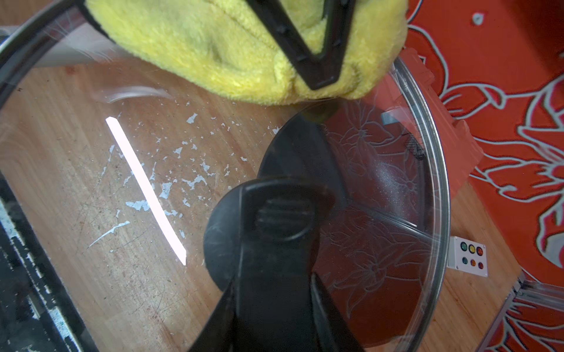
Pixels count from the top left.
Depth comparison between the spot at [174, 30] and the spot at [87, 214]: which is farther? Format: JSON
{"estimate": "spot at [87, 214]"}
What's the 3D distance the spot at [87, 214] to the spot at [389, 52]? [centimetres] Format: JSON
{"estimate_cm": 36.7}
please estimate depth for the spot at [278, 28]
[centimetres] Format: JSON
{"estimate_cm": 9.0}
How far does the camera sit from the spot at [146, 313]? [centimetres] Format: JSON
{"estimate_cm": 25.8}
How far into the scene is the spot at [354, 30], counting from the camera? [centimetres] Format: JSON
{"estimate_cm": 10.7}
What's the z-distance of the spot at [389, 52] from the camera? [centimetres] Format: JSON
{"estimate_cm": 12.0}
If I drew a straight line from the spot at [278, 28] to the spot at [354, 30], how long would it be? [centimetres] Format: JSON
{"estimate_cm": 4.6}
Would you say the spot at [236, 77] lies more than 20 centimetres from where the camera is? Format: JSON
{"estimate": false}
